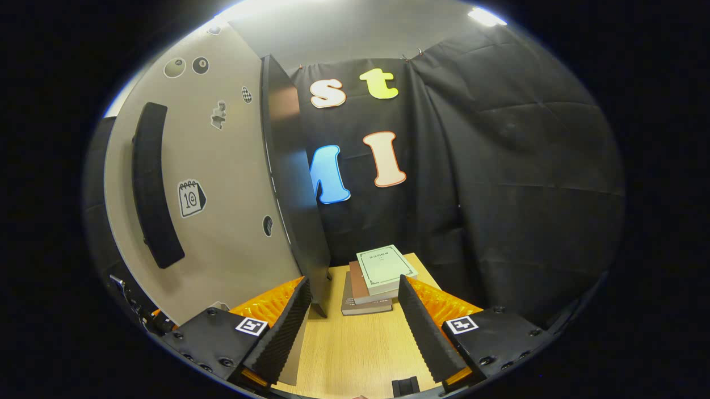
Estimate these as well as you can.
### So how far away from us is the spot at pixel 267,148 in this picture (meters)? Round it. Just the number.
0.34

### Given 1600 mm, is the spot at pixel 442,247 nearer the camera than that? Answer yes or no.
yes

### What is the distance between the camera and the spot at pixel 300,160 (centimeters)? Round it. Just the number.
55

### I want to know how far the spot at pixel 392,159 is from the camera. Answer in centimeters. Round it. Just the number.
78

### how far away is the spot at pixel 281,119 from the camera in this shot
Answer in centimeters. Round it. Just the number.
40

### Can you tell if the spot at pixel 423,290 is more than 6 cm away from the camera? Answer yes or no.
yes

